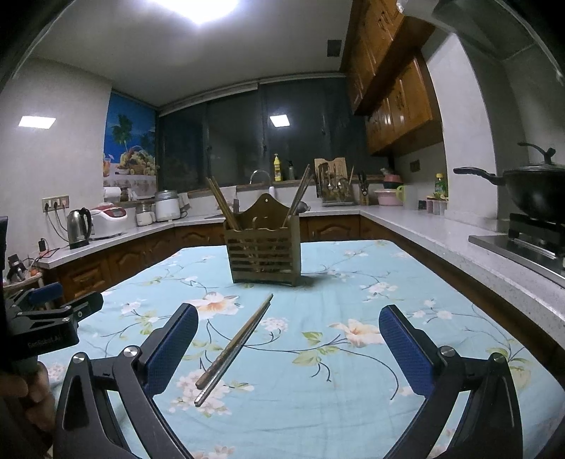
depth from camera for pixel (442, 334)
Close to 205 mm.
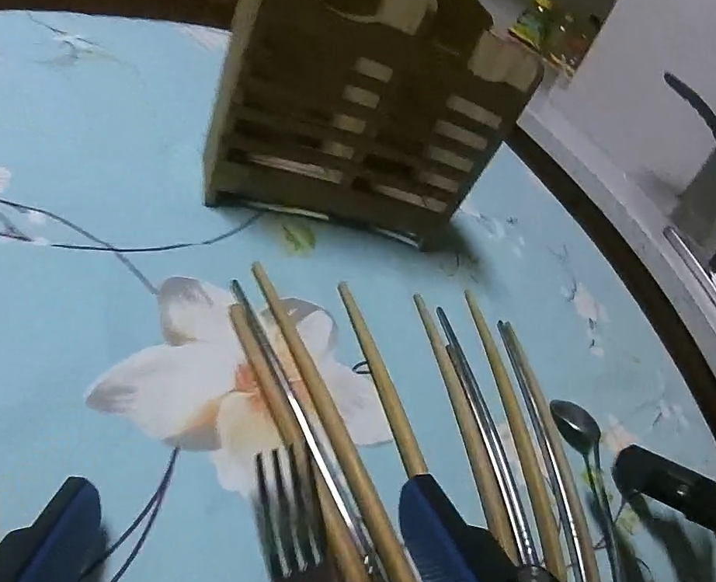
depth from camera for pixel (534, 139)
Close to 611 mm.
